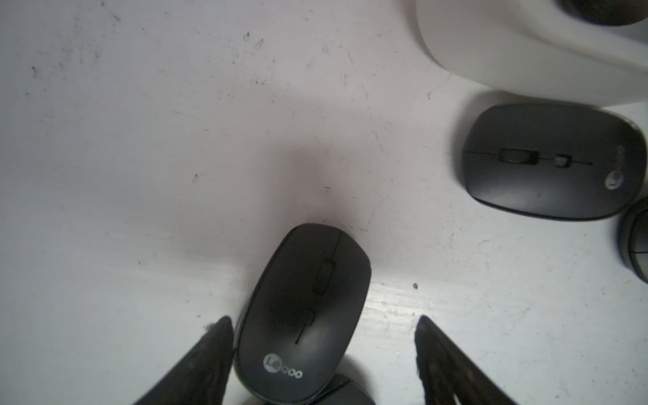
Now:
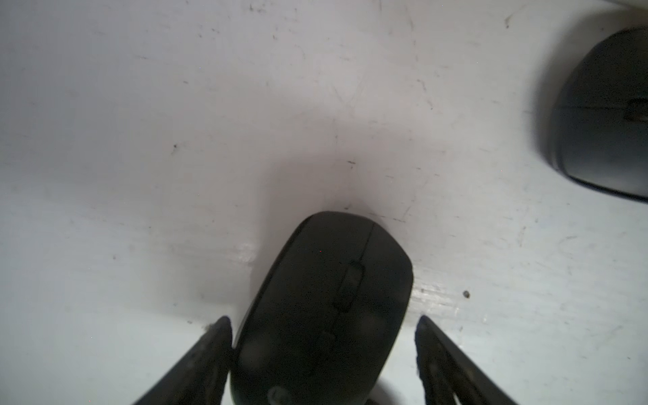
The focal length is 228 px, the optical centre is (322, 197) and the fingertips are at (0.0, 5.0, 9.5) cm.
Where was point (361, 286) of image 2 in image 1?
[333, 277]
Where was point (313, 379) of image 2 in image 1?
[298, 346]
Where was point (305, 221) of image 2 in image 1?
[292, 230]
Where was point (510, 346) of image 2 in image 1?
[451, 326]
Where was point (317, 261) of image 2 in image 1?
[301, 258]
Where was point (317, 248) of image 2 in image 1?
[302, 249]
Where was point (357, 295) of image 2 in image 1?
[330, 283]
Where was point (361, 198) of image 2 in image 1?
[335, 213]
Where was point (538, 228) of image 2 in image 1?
[462, 234]
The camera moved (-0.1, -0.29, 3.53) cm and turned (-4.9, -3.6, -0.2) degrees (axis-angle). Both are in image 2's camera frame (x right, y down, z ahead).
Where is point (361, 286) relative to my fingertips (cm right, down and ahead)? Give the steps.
Same point in image 1: (333, 277)
Lens distortion: small
Corrected for the turn = (333, 277) rotated by (4.9, 3.6, 0.2) degrees = (347, 256)
Parallax in y = 256 - 286 = -30 px
Pixels from centre = 256 - 197 = 59 px
Depth = (focal length · move down - pixels from centre · move ahead) / parallax = (228 · (-0.29) - 59 · 3.53) / (-30) = (-66.12 - 208.27) / (-30) = -274.39 / (-30) = 9.1 cm
Right of the camera ≈ 1.6 cm
Down from the camera ≈ 3.3 cm
Offset = (right, down, depth) - fingertips = (1.6, 3.3, 9.1) - (0.0, 5.0, 9.5) = (1.6, -1.7, -0.4) cm
Would closing now pinch that exact spot? maybe
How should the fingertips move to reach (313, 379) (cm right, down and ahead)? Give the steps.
Same point in image 1: (298, 346)
Lens distortion: small
Corrected for the turn = (298, 346) rotated by (4.9, 3.6, 0.2) degrees = (313, 319)
Parallax in y = 319 - 379 = -60 px
Pixels from centre = 319 - 197 = 122 px
Depth = (focal length · move down - pixels from centre · move ahead) / parallax = (228 · (-0.29) - 122 · 3.53) / (-60) = (-66.12 - 430.66) / (-60) = -496.78 / (-60) = 8.3 cm
Right of the camera ≈ -0.3 cm
Down from the camera ≈ 6.2 cm
Offset = (right, down, depth) - fingertips = (-0.3, 6.2, 8.3) - (0.0, 5.0, 9.5) = (-0.3, 1.2, -1.2) cm
Would closing now pinch that exact spot? yes
